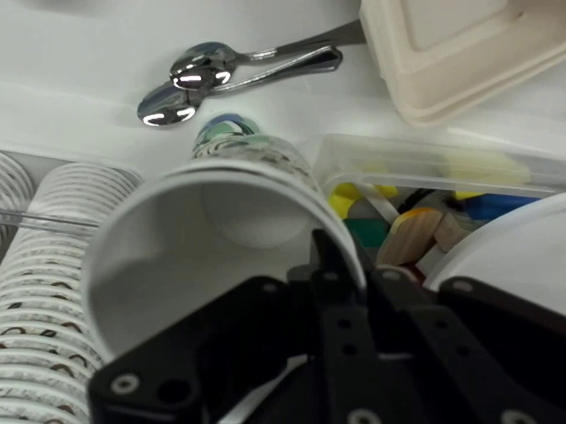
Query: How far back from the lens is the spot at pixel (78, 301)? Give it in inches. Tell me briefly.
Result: The spot at pixel (78, 301) has a depth from the camera of 10.4 in.
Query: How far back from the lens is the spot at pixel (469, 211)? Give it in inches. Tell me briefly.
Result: The spot at pixel (469, 211) has a depth from the camera of 16.9 in.
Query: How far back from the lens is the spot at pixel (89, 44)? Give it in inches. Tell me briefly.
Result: The spot at pixel (89, 44) has a depth from the camera of 12.8 in.
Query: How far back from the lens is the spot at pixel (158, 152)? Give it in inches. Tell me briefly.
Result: The spot at pixel (158, 152) has a depth from the camera of 15.2 in.
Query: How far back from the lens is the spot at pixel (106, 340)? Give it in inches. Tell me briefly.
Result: The spot at pixel (106, 340) has a depth from the camera of 6.0 in.
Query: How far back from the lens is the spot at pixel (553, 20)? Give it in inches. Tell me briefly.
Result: The spot at pixel (553, 20) has a depth from the camera of 13.2 in.
